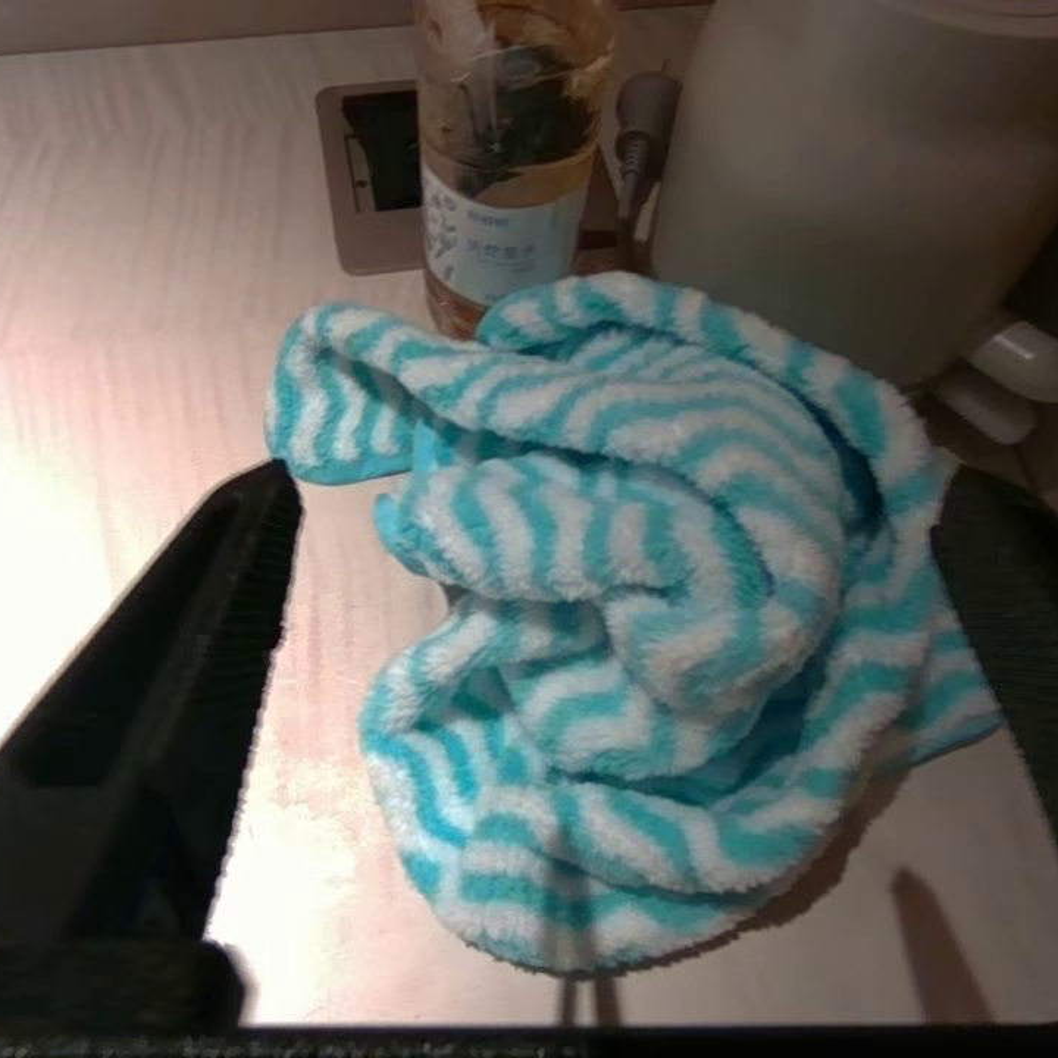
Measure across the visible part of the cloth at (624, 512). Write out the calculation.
Real size ≈ 21.3 cm
Edge pixels: (553, 282), (749, 916)
Apparent size = sqrt((749 - 553)^2 + (916 - 282)^2) = 664 px
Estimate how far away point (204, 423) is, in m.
0.39
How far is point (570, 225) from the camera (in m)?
0.36
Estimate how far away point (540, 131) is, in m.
0.32
